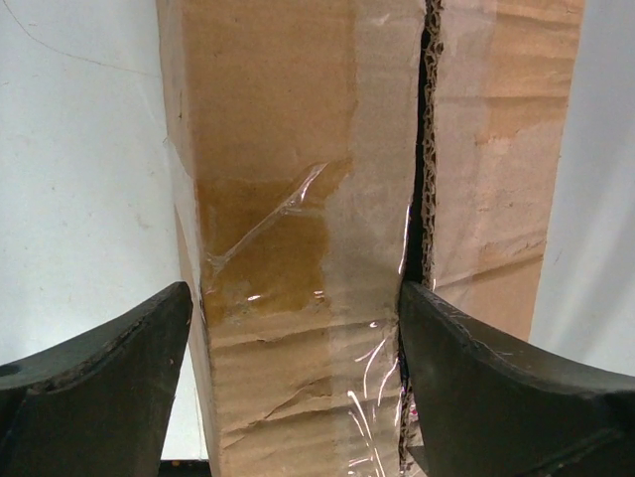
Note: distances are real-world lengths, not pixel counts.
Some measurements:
Give me the direct distance from point (488, 409) to point (294, 162). -> ~77mm
distance point (597, 229) and point (578, 33) -> ~439mm
Could you estimate how far point (294, 162) is from the camera? -> ~120mm
i need the depth for point (488, 409) -> ~80mm
Which of point (597, 229) and point (230, 241) is at the front, depth-wise? -> point (230, 241)
How far is point (521, 268) located from point (230, 241)? -> ~114mm
